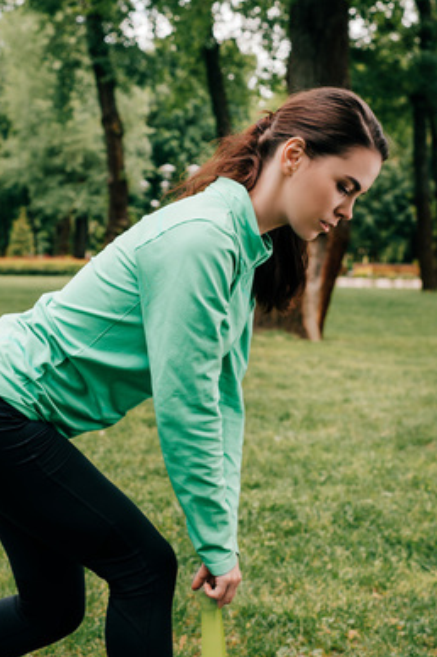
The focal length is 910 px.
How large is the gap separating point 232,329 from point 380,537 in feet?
10.3

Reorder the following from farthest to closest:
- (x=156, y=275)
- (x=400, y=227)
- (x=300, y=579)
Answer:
(x=400, y=227) > (x=300, y=579) > (x=156, y=275)

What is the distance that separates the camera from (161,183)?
26954mm

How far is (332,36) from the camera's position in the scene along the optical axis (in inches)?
557

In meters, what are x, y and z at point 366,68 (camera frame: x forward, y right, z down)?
(25.31, 4.09, -7.21)

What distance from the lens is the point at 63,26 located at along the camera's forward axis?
23.3m

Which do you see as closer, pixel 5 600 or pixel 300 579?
pixel 5 600

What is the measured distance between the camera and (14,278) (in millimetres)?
42085

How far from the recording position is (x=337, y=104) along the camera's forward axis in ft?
7.59

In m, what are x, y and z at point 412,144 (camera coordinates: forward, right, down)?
(34.42, 7.26, -6.91)

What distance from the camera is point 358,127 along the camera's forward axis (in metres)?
2.30

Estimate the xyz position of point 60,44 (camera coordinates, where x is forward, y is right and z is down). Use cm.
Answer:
(2437, -431, -773)

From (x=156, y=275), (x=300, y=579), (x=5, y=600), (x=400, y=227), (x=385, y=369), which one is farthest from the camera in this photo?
(x=400, y=227)

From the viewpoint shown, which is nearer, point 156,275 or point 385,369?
point 156,275

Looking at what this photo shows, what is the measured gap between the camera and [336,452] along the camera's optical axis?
714 centimetres

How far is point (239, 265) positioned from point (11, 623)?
1.21m

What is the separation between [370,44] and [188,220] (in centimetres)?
2459

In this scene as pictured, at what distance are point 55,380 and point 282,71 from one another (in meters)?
24.1

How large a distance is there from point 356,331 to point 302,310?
2670mm

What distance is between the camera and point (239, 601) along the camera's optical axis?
13.3 feet

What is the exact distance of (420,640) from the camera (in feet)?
12.3

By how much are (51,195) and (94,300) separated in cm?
3884

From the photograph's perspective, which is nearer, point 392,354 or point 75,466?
point 75,466
